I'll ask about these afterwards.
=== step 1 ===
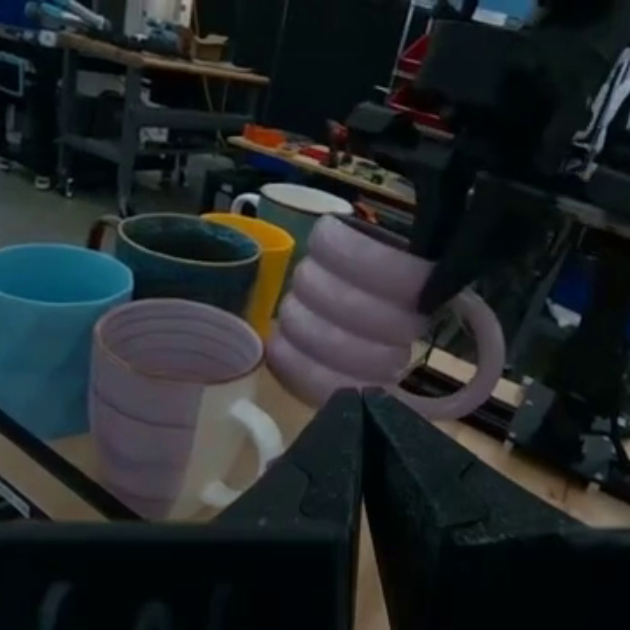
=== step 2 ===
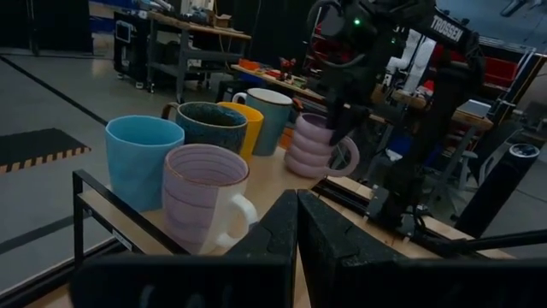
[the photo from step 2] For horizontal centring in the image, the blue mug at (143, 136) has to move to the right.
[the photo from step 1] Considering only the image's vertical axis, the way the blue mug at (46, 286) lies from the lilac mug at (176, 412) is up.
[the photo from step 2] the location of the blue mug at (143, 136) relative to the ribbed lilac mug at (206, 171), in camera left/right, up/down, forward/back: 9 cm to the left, 4 cm up and 3 cm forward
